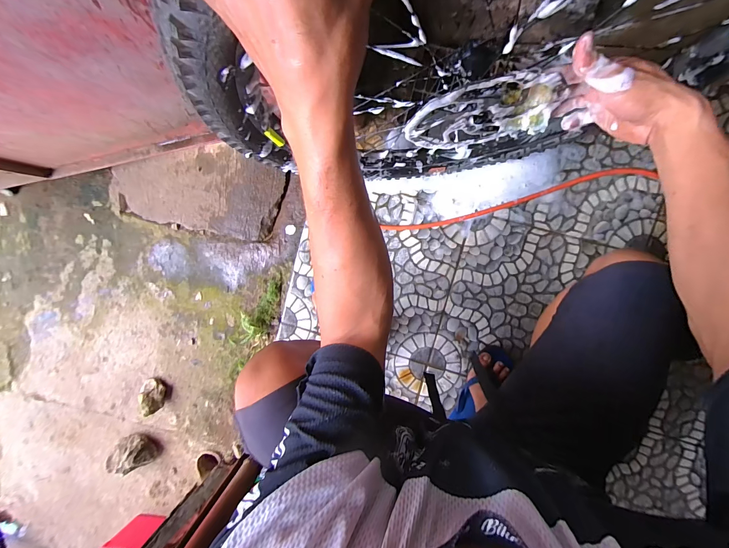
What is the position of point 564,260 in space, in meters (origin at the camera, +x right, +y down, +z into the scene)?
(0.475, -0.032, 0.740)

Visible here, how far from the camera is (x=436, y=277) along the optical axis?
2.557ft

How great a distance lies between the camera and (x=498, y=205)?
0.748 m

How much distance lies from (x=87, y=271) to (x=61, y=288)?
0.099 meters

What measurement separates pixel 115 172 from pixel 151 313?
393 mm

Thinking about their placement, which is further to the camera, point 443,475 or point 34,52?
point 34,52

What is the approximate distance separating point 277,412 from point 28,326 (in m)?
1.048

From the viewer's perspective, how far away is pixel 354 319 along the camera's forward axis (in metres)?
0.320

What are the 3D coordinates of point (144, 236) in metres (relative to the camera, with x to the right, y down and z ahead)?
(-0.610, -0.104, 0.863)

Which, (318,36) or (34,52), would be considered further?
(34,52)

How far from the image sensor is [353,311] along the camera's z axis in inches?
12.38

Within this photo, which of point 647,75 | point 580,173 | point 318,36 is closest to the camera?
point 318,36

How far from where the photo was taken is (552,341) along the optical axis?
0.511 metres

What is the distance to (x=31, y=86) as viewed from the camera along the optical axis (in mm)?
475

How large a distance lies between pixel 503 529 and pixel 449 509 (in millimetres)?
48

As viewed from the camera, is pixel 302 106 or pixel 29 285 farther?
pixel 29 285

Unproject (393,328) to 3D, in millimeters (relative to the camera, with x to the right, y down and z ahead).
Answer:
(73, 139, 794)

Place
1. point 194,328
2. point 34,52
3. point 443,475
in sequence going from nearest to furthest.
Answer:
point 443,475
point 34,52
point 194,328

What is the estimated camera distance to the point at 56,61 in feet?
1.464

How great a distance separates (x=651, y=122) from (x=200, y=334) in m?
1.001

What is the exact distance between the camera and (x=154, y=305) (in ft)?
2.895

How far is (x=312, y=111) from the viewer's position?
194mm
